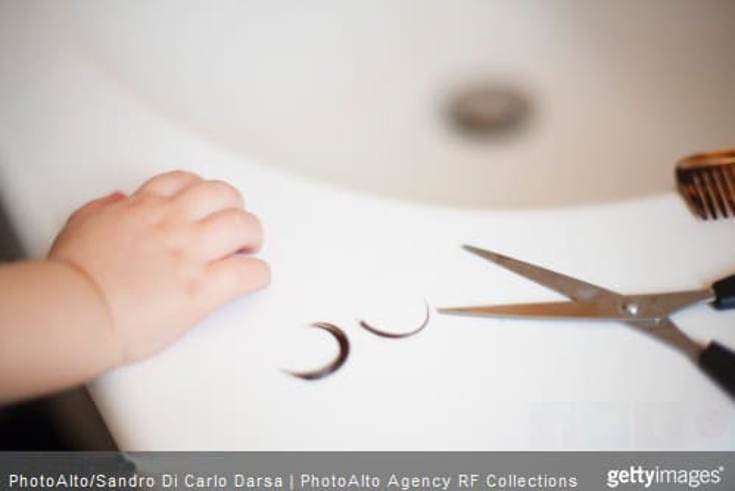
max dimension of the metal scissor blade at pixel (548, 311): 65 mm
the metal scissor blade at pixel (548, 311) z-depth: 378 mm
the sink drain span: 41 mm
